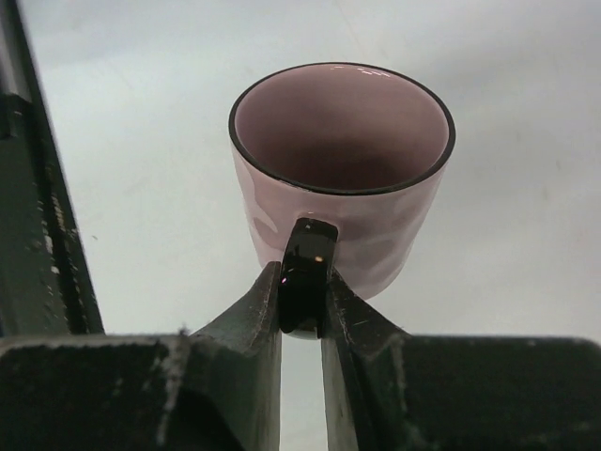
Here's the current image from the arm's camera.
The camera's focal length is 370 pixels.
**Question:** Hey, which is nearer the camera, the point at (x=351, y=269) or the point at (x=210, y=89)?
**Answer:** point at (x=351, y=269)

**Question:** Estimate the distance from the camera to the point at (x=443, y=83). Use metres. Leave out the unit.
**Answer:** 0.361

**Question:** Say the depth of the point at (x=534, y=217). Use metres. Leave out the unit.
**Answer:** 0.346

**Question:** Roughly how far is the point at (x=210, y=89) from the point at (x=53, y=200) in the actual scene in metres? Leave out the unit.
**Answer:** 0.178

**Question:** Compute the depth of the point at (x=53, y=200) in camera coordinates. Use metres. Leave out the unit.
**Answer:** 0.336

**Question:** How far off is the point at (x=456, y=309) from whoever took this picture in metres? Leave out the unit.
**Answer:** 0.332

